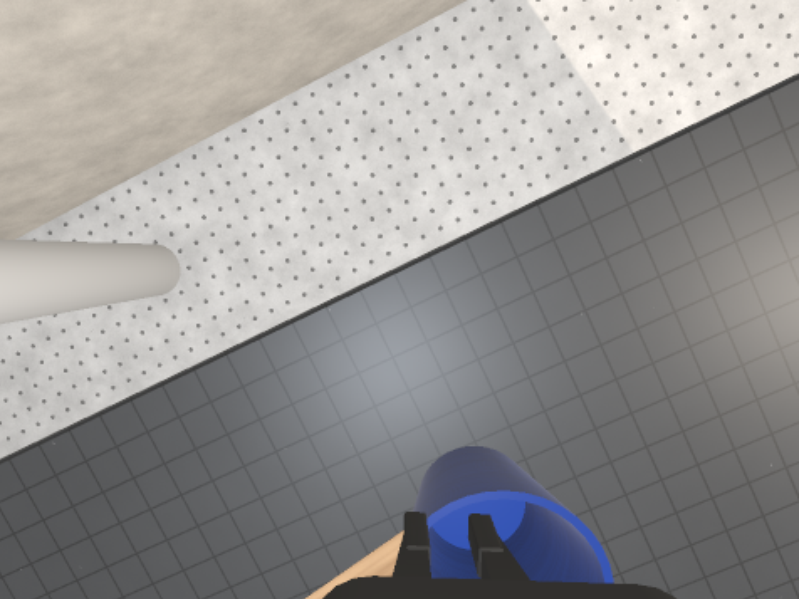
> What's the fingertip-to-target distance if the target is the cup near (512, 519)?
approx. 0.130 meters
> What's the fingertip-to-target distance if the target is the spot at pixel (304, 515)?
approx. 0.142 meters
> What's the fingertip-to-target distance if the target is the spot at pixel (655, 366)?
approx. 0.157 meters
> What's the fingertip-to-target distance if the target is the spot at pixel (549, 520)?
approx. 0.105 meters
